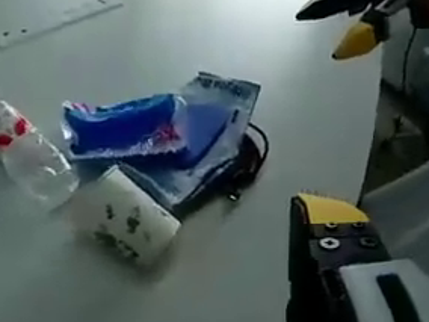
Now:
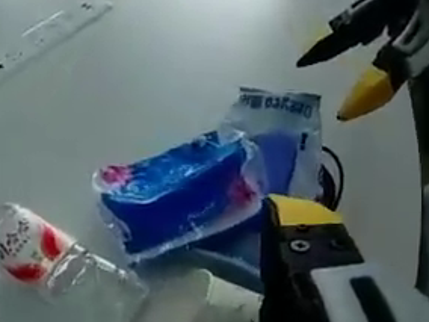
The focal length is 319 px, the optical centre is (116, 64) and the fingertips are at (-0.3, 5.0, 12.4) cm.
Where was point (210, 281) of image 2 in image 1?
[113, 167]
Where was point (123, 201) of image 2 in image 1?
[78, 117]
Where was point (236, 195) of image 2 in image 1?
[162, 135]
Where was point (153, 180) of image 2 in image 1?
[108, 116]
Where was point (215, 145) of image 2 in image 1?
[156, 98]
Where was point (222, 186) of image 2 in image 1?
[152, 126]
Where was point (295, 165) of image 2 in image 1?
[223, 132]
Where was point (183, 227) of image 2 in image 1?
[116, 145]
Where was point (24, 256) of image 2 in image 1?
[2, 129]
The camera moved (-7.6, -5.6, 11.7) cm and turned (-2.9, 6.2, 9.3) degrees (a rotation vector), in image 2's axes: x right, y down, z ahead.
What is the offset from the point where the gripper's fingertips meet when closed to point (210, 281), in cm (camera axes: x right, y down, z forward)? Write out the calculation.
In image 1: (113, 167)
Lens distortion: too large to triangulate
Estimated depth ≈ 15.8 cm
Right of the camera ≈ 5.9 cm
Down from the camera ≈ 13.5 cm
Offset = (right, down, depth) − fingertips = (5.9, 13.5, 15.8) − (-0.3, 5.0, 12.4) = (6.2, 8.5, 3.4) cm
Between the fingers? no
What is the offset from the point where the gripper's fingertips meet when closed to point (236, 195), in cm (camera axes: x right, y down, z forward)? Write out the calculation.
In image 1: (162, 135)
Lens distortion: too large to triangulate
Estimated depth ≈ 23.6 cm
Right of the camera ≈ 10.0 cm
Down from the camera ≈ 11.0 cm
Offset = (right, down, depth) − fingertips = (10.0, 11.0, 23.6) − (-0.3, 5.0, 12.4) = (10.3, 6.0, 11.2) cm
Between the fingers? no
